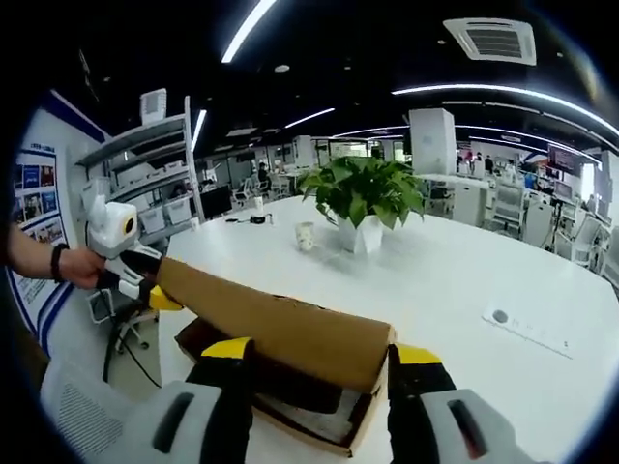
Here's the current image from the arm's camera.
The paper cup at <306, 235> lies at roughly 26.7 inches from the camera.
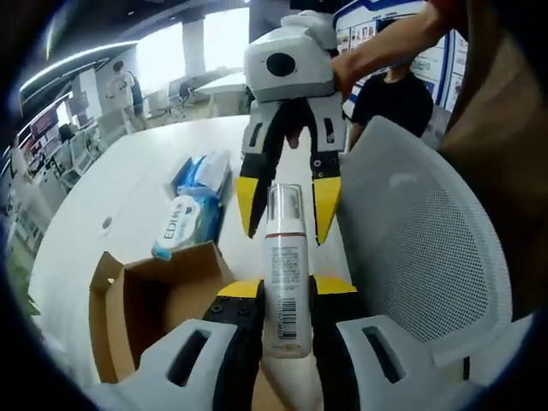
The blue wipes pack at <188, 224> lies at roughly 10.3 inches from the camera.
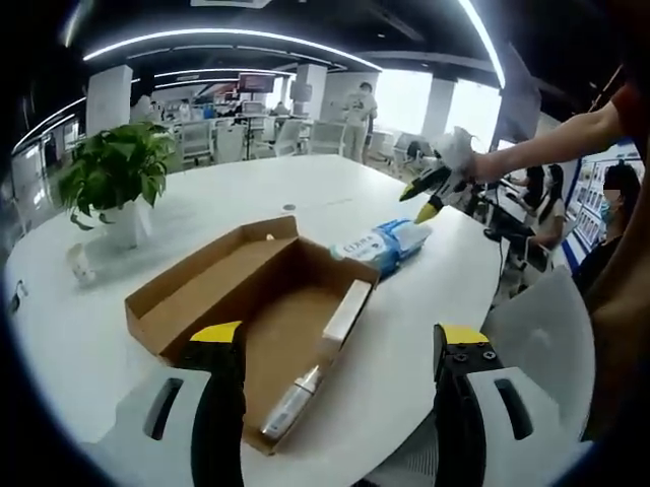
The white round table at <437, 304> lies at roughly 15.4 inches from the camera.
